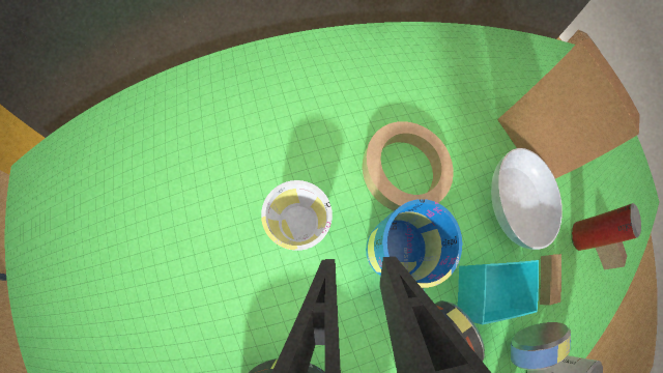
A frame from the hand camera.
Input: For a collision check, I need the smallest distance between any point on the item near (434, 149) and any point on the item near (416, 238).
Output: 8 mm.
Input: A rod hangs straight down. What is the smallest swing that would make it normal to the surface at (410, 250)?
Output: 0°.
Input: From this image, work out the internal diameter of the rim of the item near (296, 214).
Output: 55 mm.
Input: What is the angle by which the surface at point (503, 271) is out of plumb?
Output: 90°.
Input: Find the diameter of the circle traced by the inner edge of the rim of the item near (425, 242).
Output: 67 mm.
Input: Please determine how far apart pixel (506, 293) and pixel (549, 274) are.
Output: 84 mm.
